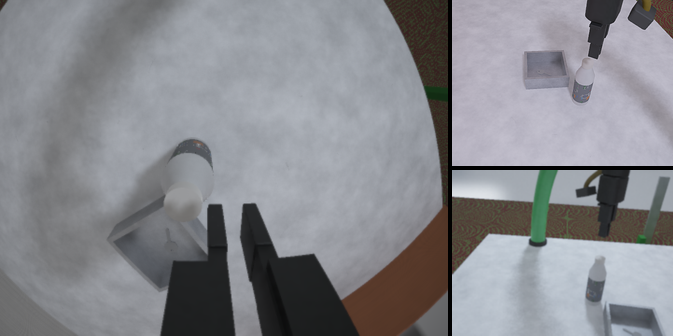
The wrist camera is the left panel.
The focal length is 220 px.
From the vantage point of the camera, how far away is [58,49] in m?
0.24

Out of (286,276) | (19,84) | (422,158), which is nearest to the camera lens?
(286,276)

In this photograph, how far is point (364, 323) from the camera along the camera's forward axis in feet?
1.20

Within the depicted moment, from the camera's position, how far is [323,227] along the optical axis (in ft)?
1.24

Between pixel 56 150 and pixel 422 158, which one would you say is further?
pixel 422 158

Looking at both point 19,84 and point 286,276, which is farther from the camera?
point 19,84

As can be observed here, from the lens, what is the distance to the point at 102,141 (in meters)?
0.29

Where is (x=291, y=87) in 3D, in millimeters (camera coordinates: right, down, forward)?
(99, -116, 296)

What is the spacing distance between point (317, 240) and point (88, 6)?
0.56 m

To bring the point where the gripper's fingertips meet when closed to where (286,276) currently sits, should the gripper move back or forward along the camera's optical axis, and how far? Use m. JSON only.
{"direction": "back", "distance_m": 0.055}

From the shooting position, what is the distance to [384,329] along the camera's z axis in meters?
0.32

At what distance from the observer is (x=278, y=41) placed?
0.27 m

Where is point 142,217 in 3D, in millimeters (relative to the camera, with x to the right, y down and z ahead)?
(-115, 71, 292)

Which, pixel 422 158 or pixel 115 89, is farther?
pixel 422 158

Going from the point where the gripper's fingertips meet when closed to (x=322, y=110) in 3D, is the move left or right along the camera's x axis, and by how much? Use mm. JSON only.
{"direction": "right", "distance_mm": 148}

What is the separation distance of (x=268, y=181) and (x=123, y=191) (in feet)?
0.75

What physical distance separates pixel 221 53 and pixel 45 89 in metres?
0.29

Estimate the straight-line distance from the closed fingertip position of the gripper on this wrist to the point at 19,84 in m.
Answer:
0.42

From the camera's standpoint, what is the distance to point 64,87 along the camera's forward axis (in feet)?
0.86

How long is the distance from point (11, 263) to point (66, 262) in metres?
0.25

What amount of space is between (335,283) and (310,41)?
50.7cm

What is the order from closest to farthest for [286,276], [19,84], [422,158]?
[286,276] → [19,84] → [422,158]

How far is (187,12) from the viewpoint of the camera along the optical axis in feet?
0.82

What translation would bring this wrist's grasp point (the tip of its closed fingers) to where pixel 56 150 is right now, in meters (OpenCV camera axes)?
(-0.280, -0.057, 0.177)

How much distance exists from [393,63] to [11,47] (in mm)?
699

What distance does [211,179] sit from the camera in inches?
8.14

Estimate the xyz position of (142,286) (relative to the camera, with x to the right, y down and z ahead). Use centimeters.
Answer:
(-16.4, 24.4, 38.8)
